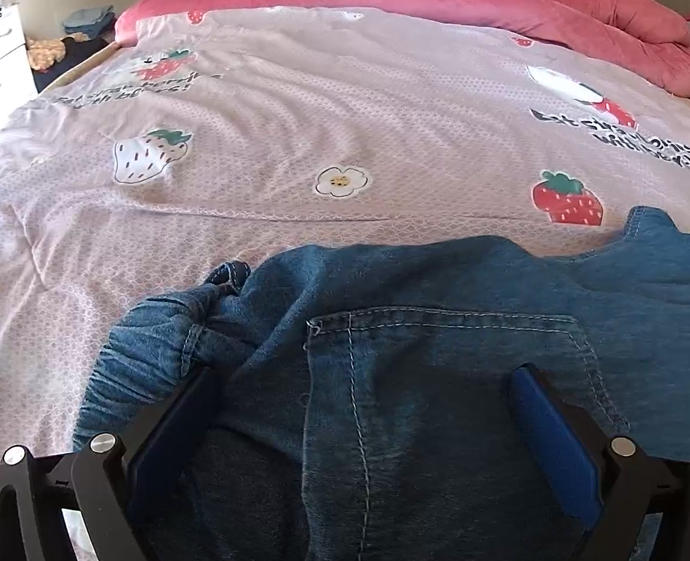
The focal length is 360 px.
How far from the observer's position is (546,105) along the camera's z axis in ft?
1.019

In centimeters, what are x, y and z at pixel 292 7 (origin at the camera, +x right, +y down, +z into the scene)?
(-9.8, -47.3, 50.0)

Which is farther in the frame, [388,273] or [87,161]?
[87,161]

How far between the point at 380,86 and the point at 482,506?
33.5 cm

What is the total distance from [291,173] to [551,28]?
68.1 centimetres

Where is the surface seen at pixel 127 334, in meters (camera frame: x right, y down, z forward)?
(-0.073, 0.018, 0.105)

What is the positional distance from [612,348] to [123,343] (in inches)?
6.89

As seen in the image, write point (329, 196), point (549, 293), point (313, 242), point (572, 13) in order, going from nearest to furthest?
point (549, 293) → point (313, 242) → point (329, 196) → point (572, 13)

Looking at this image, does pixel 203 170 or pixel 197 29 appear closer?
pixel 203 170

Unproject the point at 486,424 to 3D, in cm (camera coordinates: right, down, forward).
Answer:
(4.2, 4.4, 9.8)

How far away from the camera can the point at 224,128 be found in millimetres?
255

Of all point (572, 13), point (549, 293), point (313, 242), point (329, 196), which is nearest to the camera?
point (549, 293)

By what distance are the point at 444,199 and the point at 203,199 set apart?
143mm

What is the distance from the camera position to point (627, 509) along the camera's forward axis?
0.042 m

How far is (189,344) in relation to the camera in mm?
101

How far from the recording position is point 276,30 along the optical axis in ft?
1.451

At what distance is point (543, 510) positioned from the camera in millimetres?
81

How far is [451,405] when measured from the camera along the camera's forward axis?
0.331ft

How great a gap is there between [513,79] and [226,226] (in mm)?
373

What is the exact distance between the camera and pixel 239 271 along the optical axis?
0.132 meters

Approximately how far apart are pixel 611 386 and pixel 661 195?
0.795ft

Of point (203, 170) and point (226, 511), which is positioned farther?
point (203, 170)

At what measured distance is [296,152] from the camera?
0.773 feet
